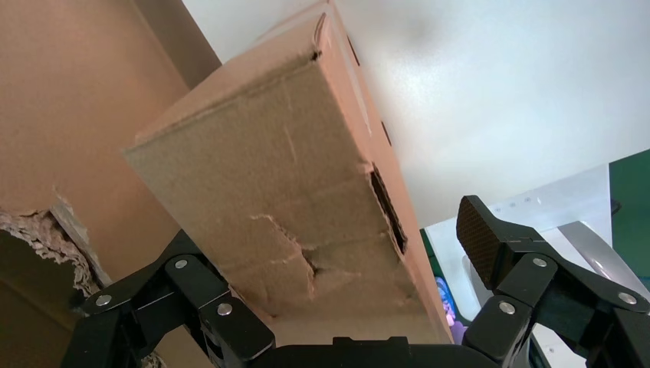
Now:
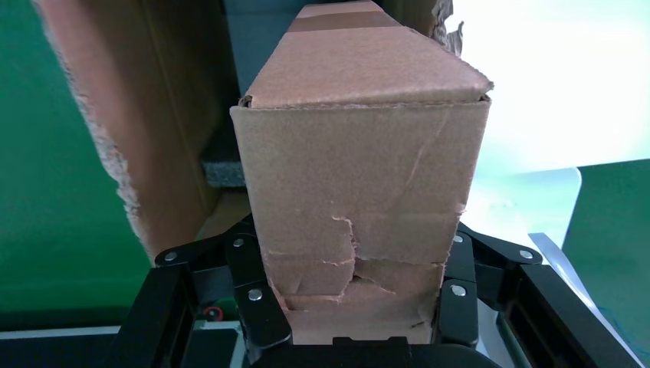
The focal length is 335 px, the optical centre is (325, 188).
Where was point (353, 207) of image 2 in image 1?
moved
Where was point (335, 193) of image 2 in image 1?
moved
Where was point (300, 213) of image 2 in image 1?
moved
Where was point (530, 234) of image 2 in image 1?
[560, 226]
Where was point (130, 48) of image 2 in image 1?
out of view
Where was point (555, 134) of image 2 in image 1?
[468, 166]
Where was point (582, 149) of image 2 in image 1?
[518, 172]
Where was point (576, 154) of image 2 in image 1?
[512, 180]
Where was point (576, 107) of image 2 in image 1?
[480, 126]
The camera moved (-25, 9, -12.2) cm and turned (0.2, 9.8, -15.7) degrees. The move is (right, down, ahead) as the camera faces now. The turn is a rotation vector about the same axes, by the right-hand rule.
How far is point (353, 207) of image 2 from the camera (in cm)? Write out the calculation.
Same point in image 1: it moved, so can't triangulate
Depth: about 8.4 cm
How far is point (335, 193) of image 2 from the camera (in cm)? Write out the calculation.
Same point in image 1: it moved, so can't triangulate
Depth: about 8.2 cm
